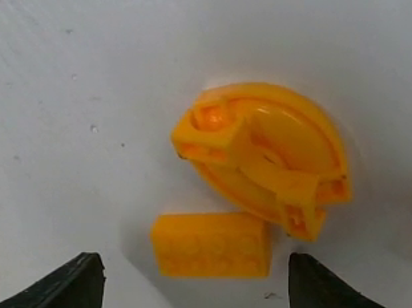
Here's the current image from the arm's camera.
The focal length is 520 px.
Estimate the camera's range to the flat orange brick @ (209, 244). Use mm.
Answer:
143 millimetres, roughly.
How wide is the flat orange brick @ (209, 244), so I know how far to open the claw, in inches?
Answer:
Probably around 0.7 inches.
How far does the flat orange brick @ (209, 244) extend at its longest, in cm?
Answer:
Looks like 3.4 centimetres.
